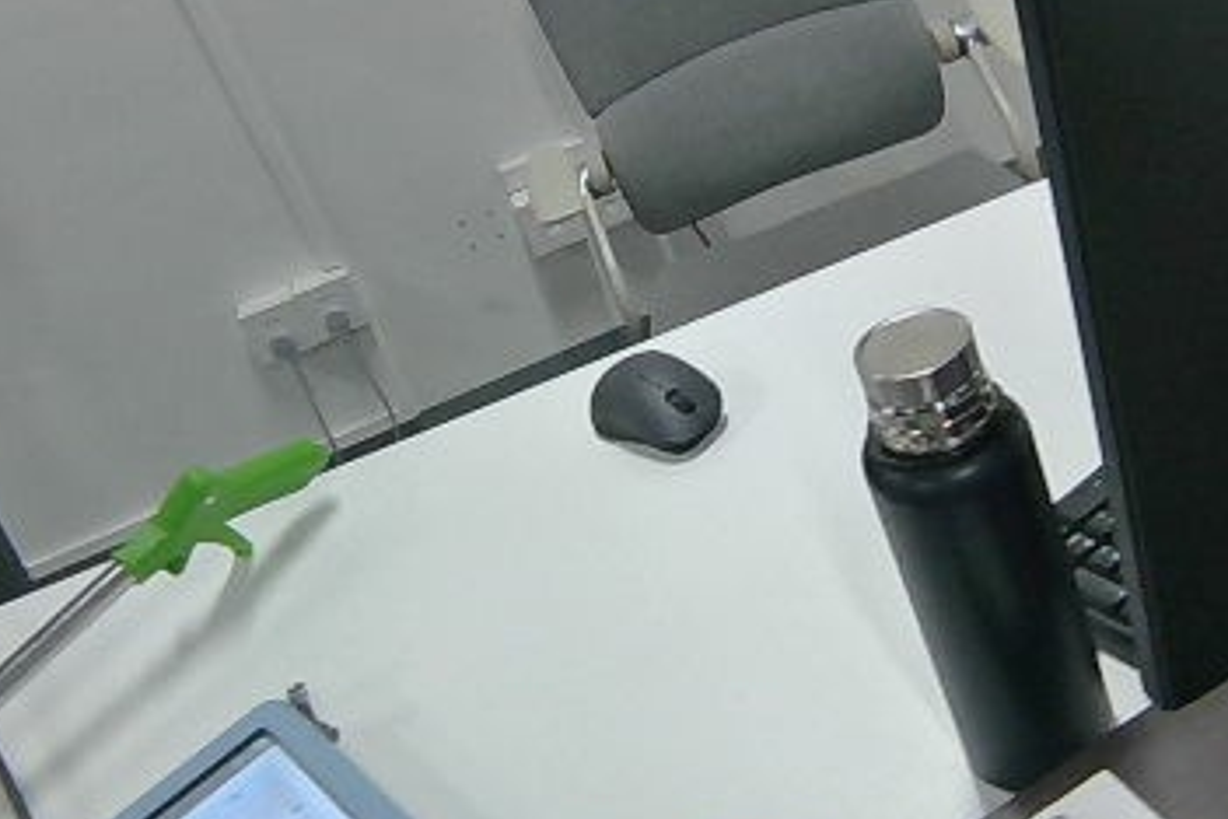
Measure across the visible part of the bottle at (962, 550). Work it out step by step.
Actual span ≈ 6.3 cm
Edge pixels: (901, 571), (1051, 521)
Apparent span = √((1051 − 901)² + (571 − 521)²) = 158 px
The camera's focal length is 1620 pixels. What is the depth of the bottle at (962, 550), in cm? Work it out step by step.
Distance from the camera = focal length × actual span ÷ apparent span = 1620 × 6.3 ÷ 158 = 64.6 cm
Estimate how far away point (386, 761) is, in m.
0.871
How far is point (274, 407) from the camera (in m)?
2.449
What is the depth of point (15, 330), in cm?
229.7
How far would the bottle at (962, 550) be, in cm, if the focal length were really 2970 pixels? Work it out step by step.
Distance from the camera = focal length × actual span ÷ apparent span = 2970 × 6.3 ÷ 158 = 118.4 cm
